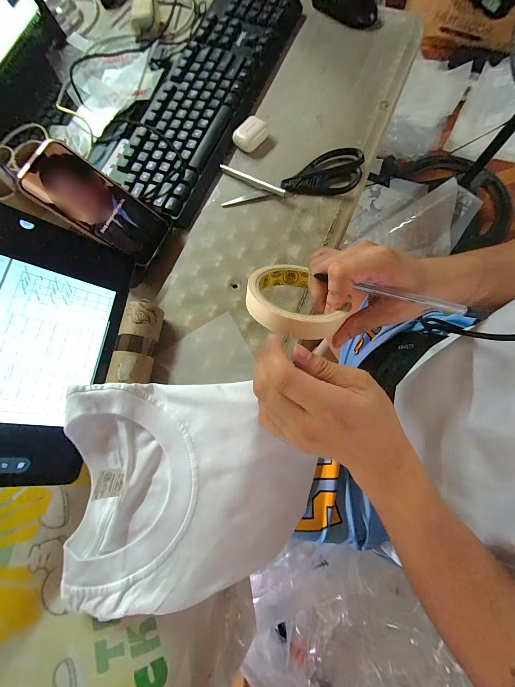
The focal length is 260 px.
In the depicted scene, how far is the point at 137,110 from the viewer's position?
1.356ft

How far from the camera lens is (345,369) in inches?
7.99

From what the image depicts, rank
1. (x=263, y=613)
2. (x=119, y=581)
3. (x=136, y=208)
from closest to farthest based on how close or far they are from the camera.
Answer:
(x=119, y=581)
(x=136, y=208)
(x=263, y=613)

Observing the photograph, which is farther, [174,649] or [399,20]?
[399,20]

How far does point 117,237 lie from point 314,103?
36.0 centimetres

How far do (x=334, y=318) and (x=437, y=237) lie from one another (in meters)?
1.234

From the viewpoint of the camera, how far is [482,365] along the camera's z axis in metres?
0.265

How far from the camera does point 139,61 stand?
428 mm

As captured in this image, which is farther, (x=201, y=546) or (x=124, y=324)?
(x=124, y=324)

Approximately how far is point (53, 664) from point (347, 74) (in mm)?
807

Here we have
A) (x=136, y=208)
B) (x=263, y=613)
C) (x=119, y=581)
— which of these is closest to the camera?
(x=119, y=581)

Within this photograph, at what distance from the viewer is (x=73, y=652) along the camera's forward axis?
0.244 metres

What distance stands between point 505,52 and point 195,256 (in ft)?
7.415

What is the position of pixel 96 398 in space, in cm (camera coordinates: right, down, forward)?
(-15.6, 5.3, 25.4)

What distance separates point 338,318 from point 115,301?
248mm

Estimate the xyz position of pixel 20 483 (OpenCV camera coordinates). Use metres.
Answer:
(-0.208, 0.123, 0.231)

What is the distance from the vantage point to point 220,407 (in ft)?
0.886

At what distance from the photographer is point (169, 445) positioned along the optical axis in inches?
10.41

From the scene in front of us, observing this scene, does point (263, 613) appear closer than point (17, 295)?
No

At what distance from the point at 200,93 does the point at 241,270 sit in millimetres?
292

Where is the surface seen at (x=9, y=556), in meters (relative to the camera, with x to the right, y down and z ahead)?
(-0.248, 0.213, 0.263)

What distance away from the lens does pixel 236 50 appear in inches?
16.27

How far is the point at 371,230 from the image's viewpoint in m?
1.091
